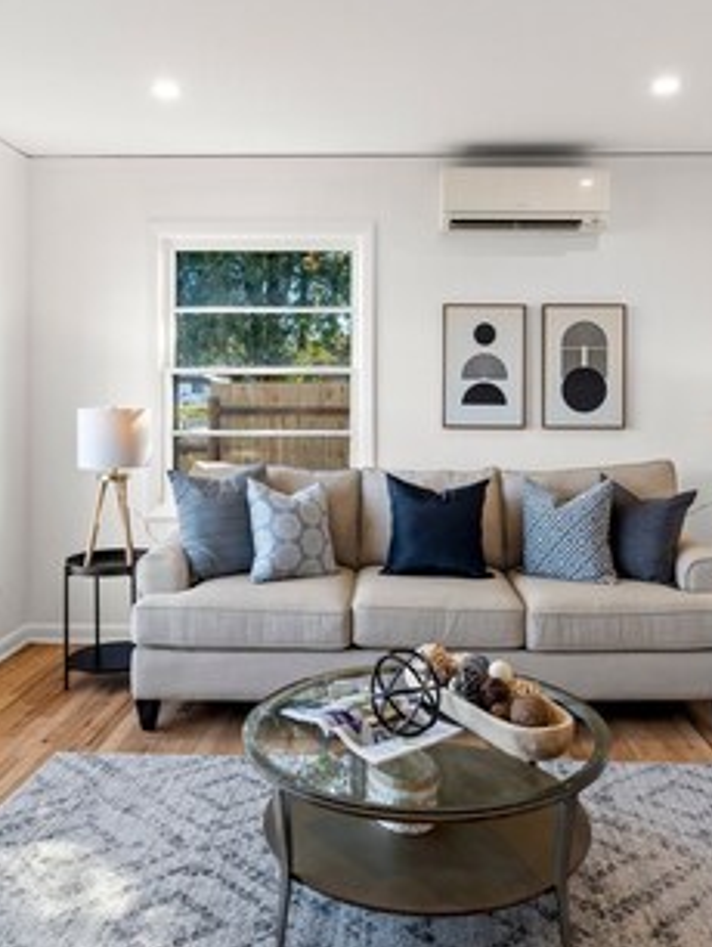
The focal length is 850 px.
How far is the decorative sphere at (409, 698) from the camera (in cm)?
229.1
